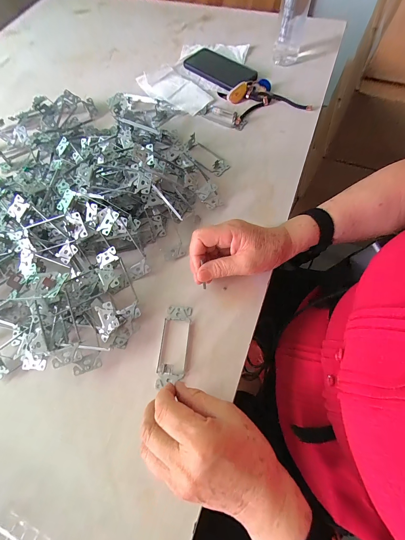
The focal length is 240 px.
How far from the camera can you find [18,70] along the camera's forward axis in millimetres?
576

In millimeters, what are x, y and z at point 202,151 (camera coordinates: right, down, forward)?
(0, -222, 451)

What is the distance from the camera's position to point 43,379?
307 millimetres

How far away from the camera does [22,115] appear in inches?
19.03

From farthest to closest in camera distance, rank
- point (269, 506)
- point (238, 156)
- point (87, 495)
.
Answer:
point (238, 156)
point (87, 495)
point (269, 506)

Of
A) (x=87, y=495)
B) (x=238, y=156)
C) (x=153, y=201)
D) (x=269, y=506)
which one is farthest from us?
(x=238, y=156)

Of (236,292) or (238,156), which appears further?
(238,156)

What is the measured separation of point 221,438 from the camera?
20.2 cm

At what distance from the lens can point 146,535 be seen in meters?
0.25

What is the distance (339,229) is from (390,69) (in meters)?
0.67

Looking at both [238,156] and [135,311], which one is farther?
[238,156]

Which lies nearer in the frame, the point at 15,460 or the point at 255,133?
the point at 15,460

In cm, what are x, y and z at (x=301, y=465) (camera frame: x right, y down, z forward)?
(14.4, 28.3, 34.8)

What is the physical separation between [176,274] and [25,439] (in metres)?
0.27

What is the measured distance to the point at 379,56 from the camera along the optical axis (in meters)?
0.59

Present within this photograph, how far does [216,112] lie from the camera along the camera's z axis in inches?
18.72

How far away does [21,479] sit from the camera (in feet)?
0.89

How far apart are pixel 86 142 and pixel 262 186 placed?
32.3cm

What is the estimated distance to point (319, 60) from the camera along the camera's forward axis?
523mm

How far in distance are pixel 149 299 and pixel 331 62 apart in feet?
2.10

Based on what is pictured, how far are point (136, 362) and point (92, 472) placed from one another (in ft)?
0.40

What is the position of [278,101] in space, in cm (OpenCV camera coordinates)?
(15.1, -33.4, 47.7)

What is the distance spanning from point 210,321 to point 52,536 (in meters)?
0.28
